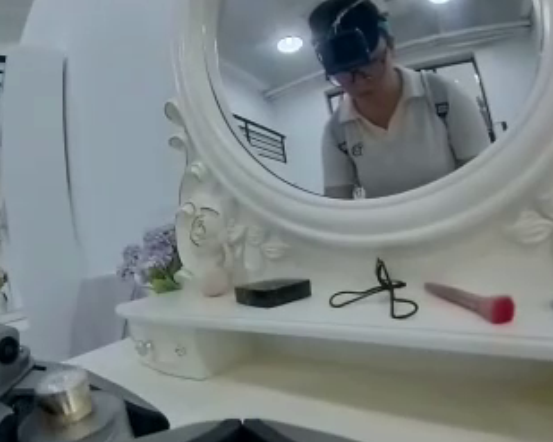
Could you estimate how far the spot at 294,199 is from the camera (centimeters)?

Approximately 31.6 centimeters

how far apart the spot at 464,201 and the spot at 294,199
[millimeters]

Approximately 171 millimeters

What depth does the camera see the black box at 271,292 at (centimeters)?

Approximately 26.2 centimeters

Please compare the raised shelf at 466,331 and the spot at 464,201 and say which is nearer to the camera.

The raised shelf at 466,331

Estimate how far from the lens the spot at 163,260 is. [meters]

Approximately 0.450 meters

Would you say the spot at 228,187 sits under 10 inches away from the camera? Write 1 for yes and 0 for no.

0

